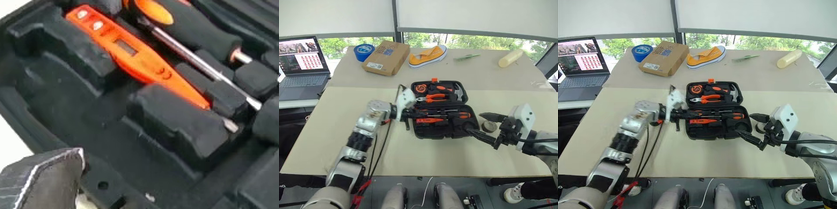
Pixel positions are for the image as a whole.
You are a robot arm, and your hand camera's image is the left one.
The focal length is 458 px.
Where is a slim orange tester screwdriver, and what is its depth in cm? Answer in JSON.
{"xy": [119, 49], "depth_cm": 25.3}
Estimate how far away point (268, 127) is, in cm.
22.5
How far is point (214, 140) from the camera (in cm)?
22.1
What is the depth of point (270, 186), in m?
0.204
